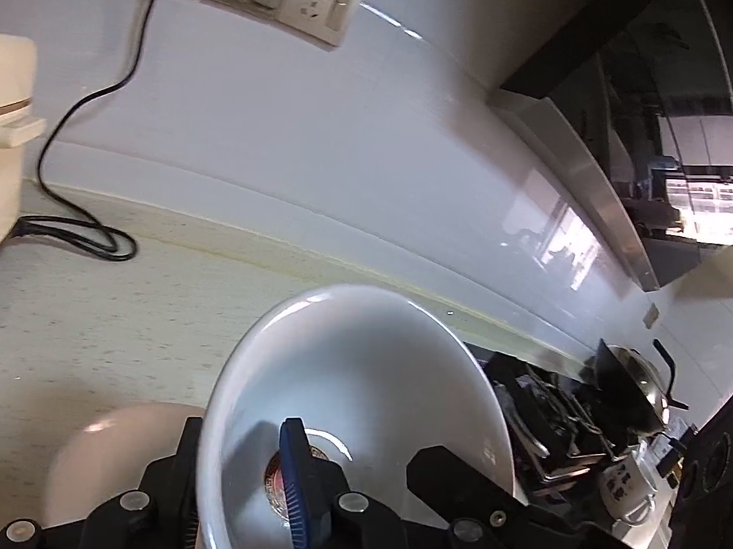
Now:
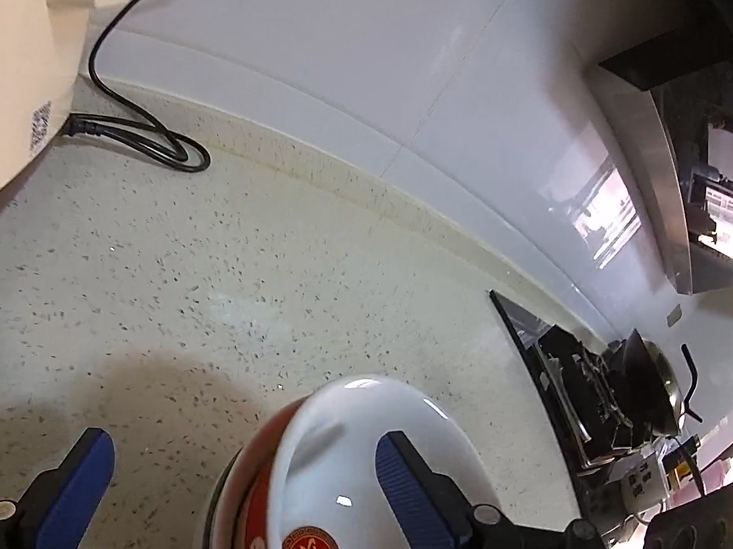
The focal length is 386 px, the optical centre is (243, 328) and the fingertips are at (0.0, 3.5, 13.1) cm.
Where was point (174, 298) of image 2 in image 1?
[91, 360]
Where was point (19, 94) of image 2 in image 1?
out of view
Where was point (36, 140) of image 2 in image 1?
out of view
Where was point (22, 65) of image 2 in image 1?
out of view
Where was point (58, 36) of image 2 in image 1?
out of view
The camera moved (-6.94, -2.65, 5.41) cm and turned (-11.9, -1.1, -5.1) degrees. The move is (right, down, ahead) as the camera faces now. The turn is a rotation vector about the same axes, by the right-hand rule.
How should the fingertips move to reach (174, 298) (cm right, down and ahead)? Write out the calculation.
In image 1: (91, 360)
Lens distortion: too large to triangulate
Depth: about 22.8 cm
Right of the camera = (x - centre x) * depth / focal length = (174 - 243) * 22.8 / 386 = -4.1 cm
Down from the camera = (y - centre y) * depth / focal length = (298 - 328) * 22.8 / 386 = -1.8 cm
Offset = (right, down, depth) - fingertips = (-4.1, -1.8, 22.8) - (0.0, 3.5, 13.1) = (-4.1, -5.3, 9.7) cm
Between the fingers? no
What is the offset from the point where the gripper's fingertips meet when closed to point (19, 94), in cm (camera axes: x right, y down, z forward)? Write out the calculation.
In image 1: out of view, so can't triangulate
Depth: about 13.7 cm
Right of the camera: about -10.8 cm
Down from the camera: about -11.3 cm
Offset = (right, down, depth) - fingertips = (-10.8, -11.3, 13.7) - (0.0, 3.5, 13.1) = (-10.8, -14.8, 0.6) cm
Between the fingers? no
